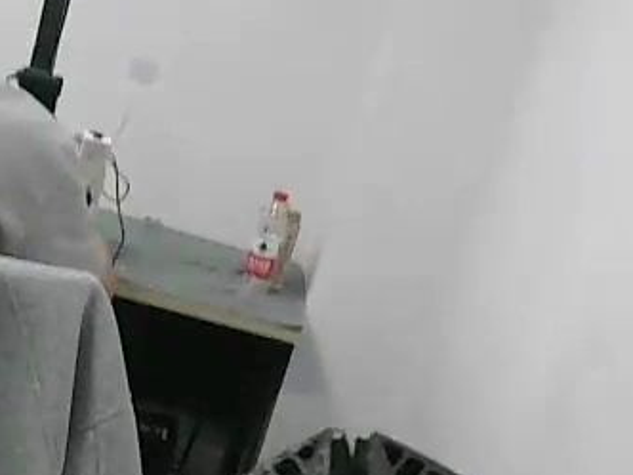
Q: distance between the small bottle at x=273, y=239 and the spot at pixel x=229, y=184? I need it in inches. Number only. 10.3
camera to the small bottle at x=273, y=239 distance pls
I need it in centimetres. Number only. 197.0
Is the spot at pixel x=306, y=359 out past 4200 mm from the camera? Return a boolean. false
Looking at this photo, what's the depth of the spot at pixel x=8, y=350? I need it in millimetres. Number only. 698
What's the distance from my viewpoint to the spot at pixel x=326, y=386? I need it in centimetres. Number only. 184.1
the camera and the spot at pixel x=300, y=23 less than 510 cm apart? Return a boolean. true
